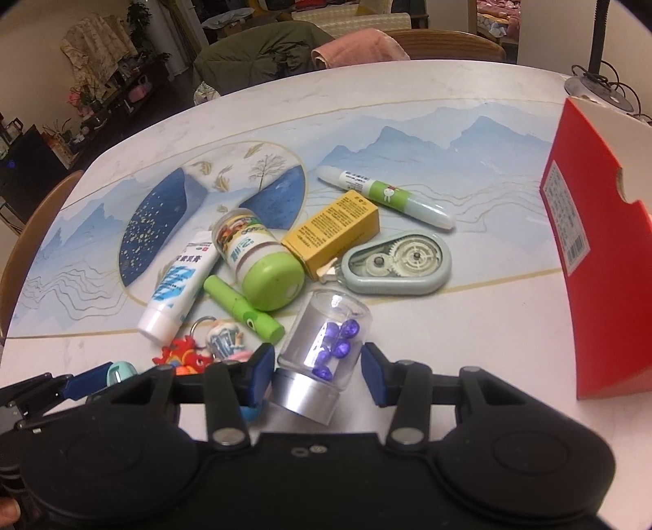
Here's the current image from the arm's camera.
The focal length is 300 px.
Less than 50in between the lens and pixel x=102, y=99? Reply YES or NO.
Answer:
NO
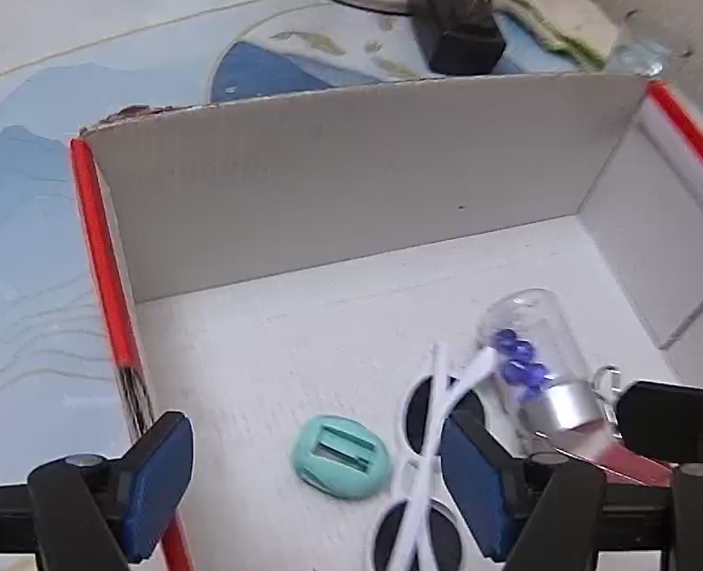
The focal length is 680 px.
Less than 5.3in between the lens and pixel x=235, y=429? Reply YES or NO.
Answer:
NO
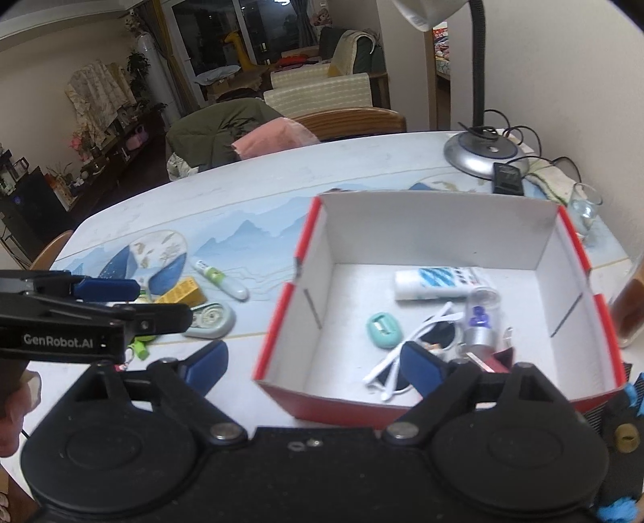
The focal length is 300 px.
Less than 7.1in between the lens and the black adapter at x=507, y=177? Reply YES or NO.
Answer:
NO
